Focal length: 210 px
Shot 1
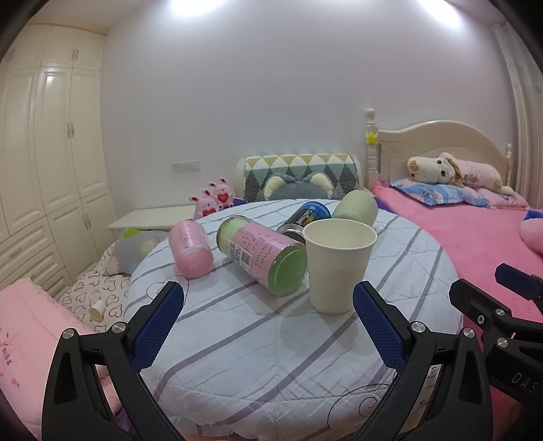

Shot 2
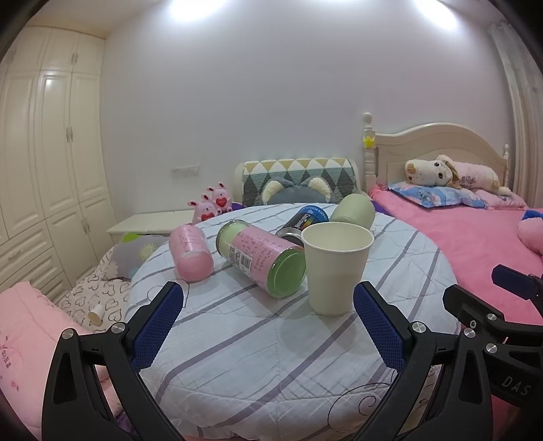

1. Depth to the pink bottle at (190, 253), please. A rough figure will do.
10 in
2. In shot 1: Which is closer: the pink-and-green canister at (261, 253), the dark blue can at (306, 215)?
the pink-and-green canister
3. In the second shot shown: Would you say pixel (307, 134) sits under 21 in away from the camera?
no
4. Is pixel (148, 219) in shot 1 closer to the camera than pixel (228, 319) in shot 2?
no
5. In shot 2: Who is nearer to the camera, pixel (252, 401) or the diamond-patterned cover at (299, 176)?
pixel (252, 401)
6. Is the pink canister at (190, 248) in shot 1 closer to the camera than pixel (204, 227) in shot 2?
yes
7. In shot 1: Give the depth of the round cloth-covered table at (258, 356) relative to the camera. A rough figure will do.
6 in
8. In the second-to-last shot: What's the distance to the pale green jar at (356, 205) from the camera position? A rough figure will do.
13 in
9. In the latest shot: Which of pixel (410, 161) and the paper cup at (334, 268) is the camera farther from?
pixel (410, 161)
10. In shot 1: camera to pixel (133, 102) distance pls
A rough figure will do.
49 in
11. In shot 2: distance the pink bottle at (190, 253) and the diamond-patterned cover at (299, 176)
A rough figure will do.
38 in
